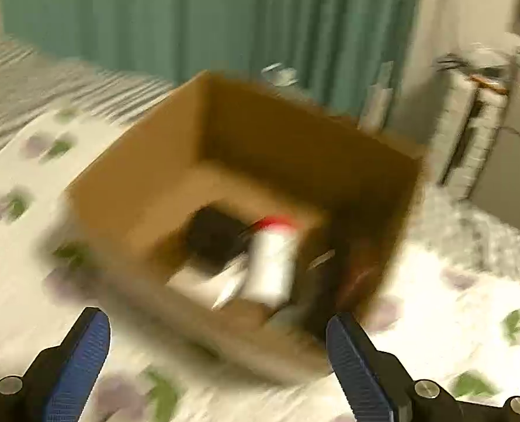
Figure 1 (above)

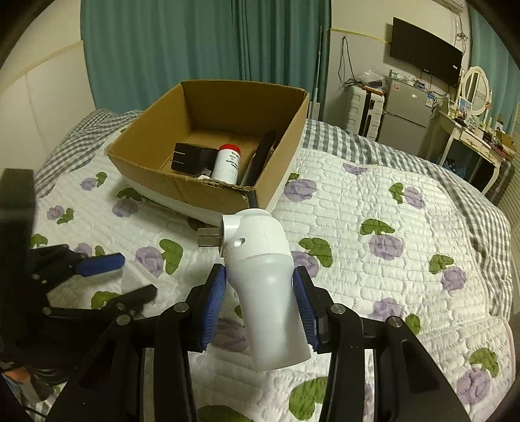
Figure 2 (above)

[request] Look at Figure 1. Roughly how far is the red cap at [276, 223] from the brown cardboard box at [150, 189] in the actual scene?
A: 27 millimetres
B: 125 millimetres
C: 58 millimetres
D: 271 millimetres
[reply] B
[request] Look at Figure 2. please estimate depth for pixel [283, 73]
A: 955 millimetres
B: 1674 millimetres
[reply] B
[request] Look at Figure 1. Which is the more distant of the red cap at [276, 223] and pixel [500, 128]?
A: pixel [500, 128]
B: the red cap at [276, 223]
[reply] A
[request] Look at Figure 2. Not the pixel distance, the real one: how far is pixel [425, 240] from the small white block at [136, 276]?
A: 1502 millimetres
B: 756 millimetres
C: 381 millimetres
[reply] C
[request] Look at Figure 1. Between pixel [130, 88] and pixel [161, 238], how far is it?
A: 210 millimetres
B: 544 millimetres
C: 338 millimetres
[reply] C
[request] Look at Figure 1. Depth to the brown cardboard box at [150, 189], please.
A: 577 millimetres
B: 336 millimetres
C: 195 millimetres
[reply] B
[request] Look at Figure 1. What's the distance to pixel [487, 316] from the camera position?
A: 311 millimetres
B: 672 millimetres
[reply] A
